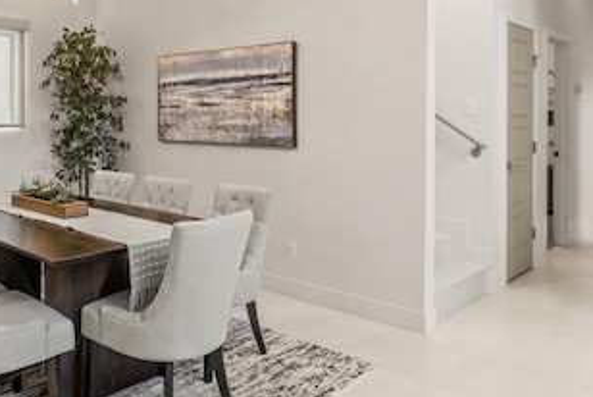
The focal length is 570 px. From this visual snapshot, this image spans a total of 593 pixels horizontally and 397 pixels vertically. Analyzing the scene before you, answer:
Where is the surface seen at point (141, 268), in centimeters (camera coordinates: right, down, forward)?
(-70, 31, 251)

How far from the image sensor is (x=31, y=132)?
521 cm

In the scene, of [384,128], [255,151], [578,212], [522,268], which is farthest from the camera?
[578,212]

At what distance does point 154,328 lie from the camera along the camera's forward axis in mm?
2346

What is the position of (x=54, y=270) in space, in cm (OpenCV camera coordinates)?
(-109, 32, 248)

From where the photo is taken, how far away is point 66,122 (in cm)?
540

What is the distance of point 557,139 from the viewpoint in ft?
21.1

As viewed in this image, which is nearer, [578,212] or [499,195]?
[499,195]

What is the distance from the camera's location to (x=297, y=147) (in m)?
4.31

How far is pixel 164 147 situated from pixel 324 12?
6.87 feet

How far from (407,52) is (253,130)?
1.38 m

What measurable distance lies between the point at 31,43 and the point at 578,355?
498 centimetres

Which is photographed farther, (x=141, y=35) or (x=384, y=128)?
(x=141, y=35)

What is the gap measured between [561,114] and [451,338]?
3617 mm

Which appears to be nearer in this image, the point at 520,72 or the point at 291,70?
the point at 291,70

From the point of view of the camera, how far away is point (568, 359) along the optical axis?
11.9 ft

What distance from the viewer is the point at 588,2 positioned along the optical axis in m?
6.81

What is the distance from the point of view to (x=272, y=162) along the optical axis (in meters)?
4.48

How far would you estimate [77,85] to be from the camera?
16.7ft

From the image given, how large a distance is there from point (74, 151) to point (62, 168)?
0.31m

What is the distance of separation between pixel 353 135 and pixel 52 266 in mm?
2278

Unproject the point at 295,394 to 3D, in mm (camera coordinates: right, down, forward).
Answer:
(-30, 935, 2975)

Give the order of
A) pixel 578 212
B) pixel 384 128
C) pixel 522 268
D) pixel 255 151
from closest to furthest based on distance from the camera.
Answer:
pixel 384 128 < pixel 255 151 < pixel 522 268 < pixel 578 212
